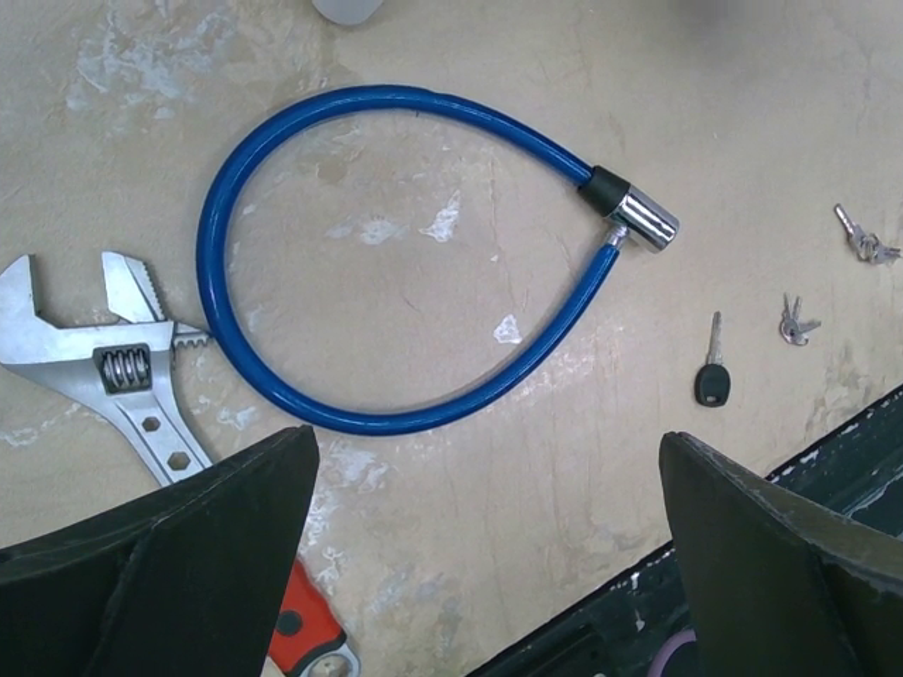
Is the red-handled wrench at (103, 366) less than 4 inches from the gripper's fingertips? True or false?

False.

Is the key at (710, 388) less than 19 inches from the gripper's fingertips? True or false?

True.

